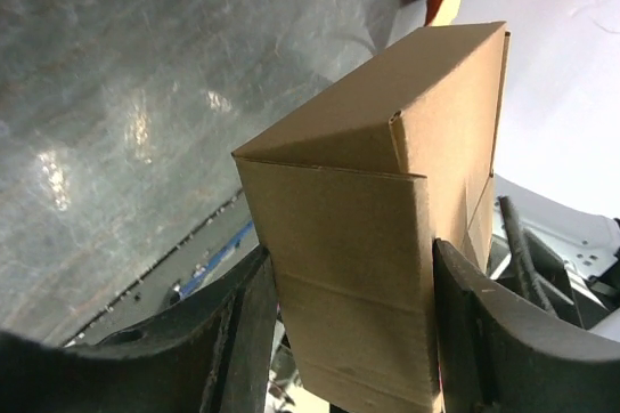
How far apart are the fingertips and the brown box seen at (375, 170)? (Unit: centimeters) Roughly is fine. 5 cm
